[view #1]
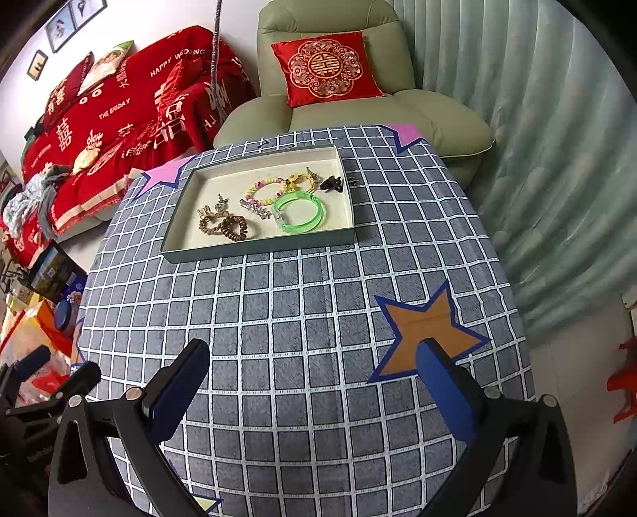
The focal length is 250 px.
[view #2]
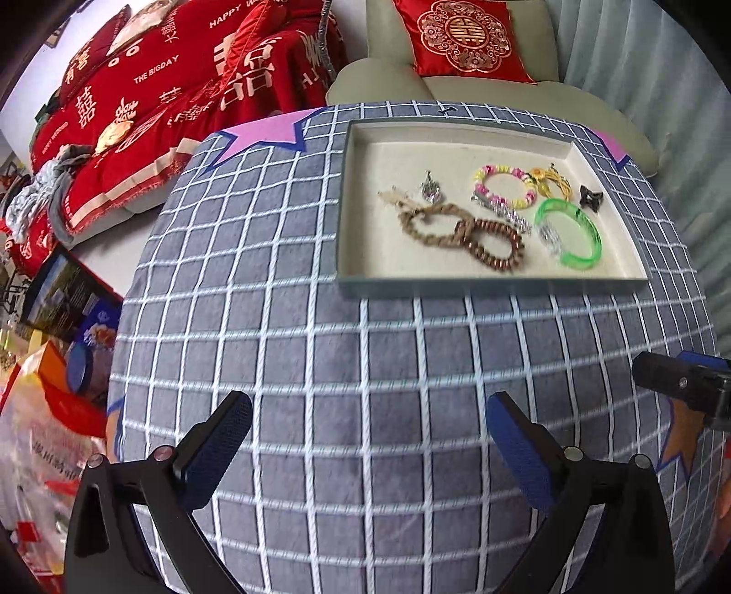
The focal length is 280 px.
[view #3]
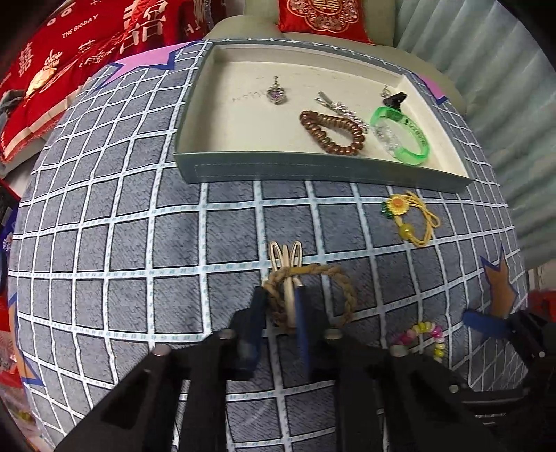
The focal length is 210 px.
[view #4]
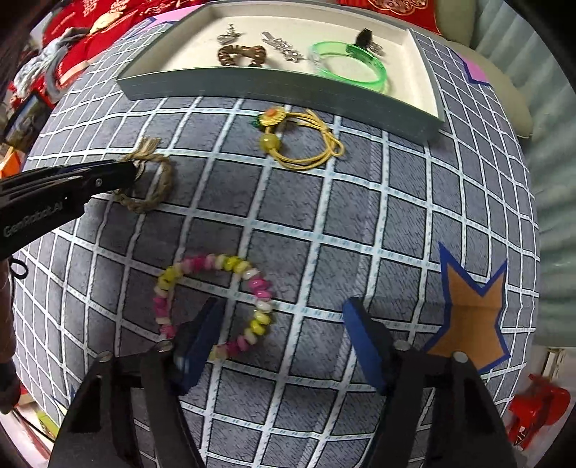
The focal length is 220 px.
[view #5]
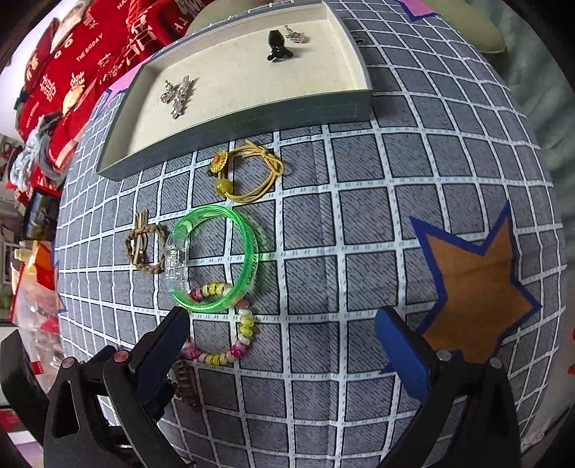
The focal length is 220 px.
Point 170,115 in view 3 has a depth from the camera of 164mm.
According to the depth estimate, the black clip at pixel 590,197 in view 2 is 222mm from the camera.
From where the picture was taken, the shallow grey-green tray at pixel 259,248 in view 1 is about 325mm away.
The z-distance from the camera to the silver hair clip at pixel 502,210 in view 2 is 225mm.
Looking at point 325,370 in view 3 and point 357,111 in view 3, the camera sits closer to point 325,370 in view 3.
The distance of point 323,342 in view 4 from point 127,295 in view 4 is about 130mm.
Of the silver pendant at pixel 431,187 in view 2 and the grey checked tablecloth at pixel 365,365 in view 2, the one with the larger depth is the silver pendant.
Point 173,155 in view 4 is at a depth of 138mm.
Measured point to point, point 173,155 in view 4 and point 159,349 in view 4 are 131mm apart.
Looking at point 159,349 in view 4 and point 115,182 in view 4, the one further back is point 115,182 in view 4.
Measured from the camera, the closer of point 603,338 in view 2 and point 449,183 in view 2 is point 603,338 in view 2.
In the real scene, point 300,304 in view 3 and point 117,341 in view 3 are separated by 127mm, point to point.
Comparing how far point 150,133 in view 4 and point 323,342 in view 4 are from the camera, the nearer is point 323,342 in view 4.
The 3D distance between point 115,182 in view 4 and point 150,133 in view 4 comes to 63mm.
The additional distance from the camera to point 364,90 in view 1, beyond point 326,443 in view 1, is 580mm.
